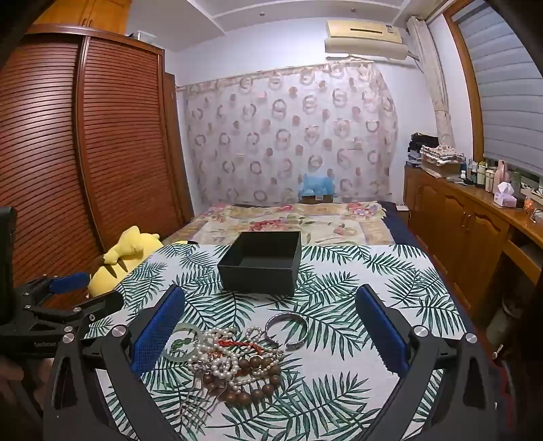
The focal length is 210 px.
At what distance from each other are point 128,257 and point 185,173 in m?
1.914

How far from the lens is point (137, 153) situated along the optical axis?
1.020 metres

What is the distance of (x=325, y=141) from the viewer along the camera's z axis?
6.455 feet

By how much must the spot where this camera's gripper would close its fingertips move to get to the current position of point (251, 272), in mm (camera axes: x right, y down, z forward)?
(-32, 33, 201)

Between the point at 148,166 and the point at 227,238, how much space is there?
704mm

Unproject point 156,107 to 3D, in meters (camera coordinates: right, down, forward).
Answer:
(-0.793, -0.846, 1.114)

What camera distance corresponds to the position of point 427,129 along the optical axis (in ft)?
5.218

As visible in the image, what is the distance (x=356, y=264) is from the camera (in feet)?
1.270

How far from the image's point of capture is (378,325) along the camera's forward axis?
3.26 inches

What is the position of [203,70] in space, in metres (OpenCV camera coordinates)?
(-0.798, -1.869, 1.850)

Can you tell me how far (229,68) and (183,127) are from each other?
88.7 cm

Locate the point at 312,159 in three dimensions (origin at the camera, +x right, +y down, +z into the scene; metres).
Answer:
(0.431, -0.724, 2.073)

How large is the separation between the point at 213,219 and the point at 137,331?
144.2cm

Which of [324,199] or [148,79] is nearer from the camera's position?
[148,79]

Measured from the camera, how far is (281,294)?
0.340m

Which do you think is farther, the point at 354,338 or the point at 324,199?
the point at 324,199

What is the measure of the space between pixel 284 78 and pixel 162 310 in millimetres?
2320

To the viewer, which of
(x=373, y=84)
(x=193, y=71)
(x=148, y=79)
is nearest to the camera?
(x=148, y=79)

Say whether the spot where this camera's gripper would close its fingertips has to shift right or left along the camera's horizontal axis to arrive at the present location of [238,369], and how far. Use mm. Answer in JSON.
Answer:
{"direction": "left", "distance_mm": 38}

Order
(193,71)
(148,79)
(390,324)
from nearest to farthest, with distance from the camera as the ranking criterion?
(390,324) → (148,79) → (193,71)

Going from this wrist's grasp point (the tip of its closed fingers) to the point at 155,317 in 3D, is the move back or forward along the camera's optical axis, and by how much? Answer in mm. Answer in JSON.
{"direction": "back", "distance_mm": 47}

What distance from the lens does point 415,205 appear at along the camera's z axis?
1681 mm

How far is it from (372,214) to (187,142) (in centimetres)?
214.4

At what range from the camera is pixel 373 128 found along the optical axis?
5.774ft

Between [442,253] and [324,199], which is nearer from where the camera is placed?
[442,253]

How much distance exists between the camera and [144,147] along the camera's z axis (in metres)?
1.075

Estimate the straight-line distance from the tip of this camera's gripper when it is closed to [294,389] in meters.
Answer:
0.161
